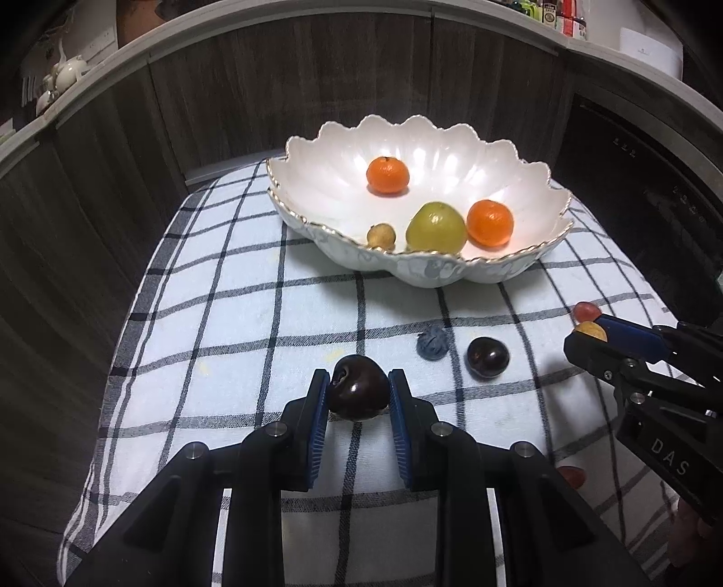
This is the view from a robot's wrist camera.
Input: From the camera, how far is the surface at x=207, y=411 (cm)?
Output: 15.1 centimeters
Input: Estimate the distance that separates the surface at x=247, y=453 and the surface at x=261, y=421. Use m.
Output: 0.098 meters
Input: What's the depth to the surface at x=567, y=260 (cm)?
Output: 22.6 centimeters
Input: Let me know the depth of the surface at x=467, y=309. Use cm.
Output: 19.8 centimeters
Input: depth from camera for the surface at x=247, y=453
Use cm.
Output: 6.1 centimeters
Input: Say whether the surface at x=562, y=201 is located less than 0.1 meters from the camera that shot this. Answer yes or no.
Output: no
